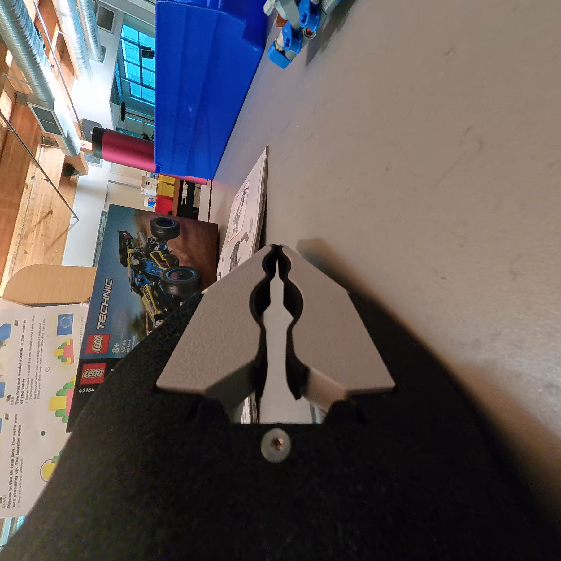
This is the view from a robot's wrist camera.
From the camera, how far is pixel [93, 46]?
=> Around 467.6 centimeters
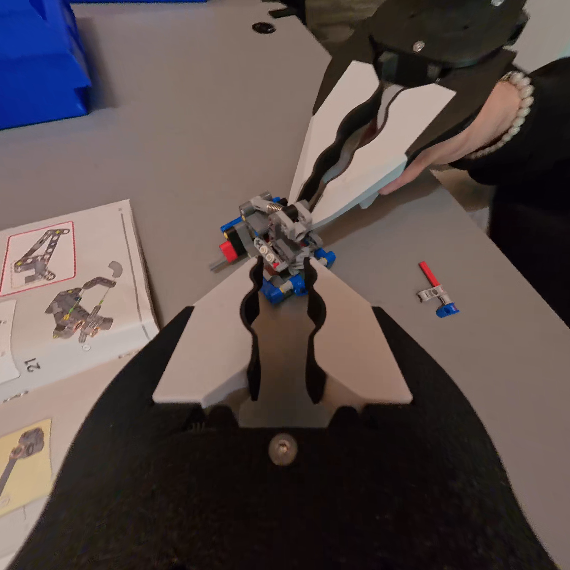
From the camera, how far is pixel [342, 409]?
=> Around 6.0 centimeters
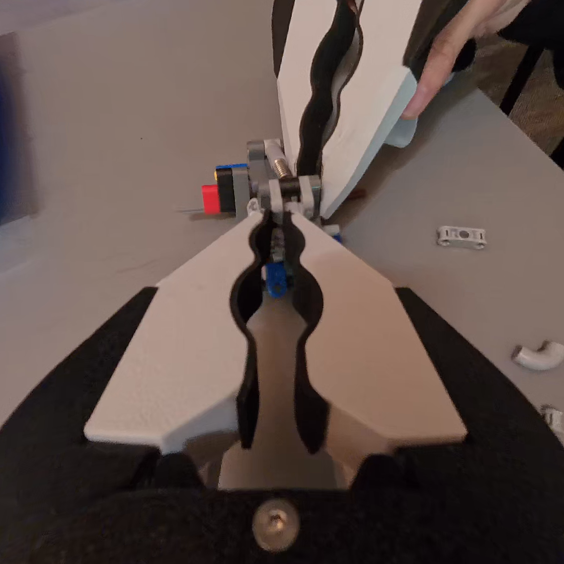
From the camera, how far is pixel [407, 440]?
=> Around 6.6 centimeters
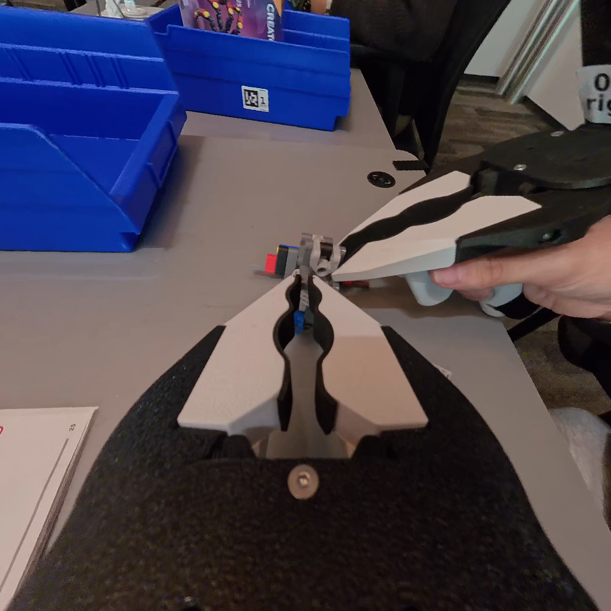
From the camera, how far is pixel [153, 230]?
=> Around 23.8 centimeters
